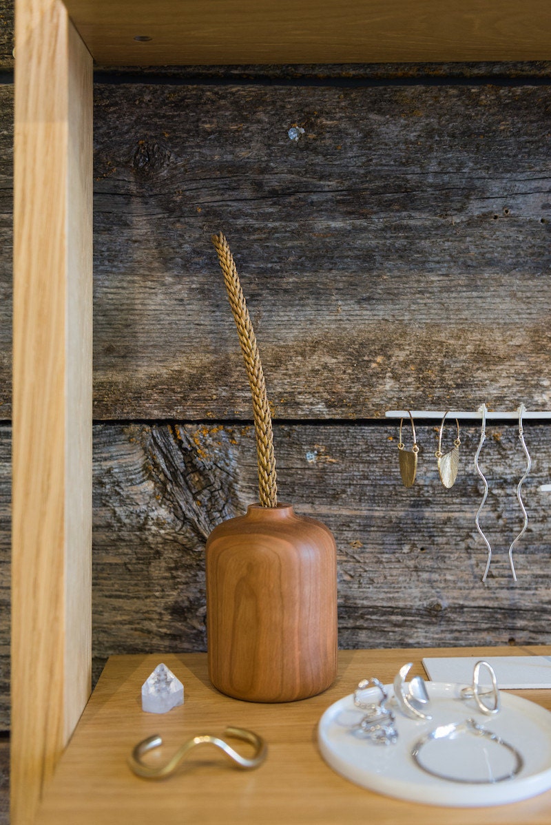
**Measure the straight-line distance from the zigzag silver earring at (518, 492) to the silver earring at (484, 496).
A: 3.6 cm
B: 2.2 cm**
B

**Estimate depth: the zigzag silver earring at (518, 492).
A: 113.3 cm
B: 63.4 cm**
B

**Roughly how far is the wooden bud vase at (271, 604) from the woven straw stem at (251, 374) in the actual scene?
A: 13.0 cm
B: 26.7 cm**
A

